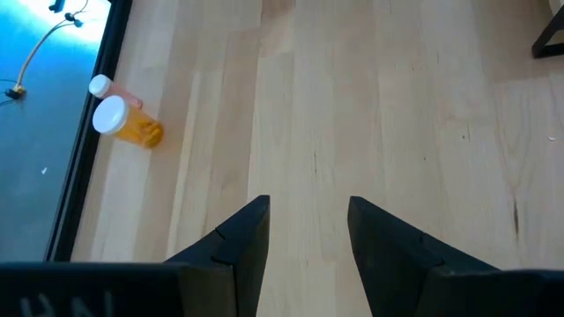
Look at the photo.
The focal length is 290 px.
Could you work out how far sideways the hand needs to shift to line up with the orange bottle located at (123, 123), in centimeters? 18.8 cm left.
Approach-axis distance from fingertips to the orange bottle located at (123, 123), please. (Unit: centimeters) 21.0 cm.
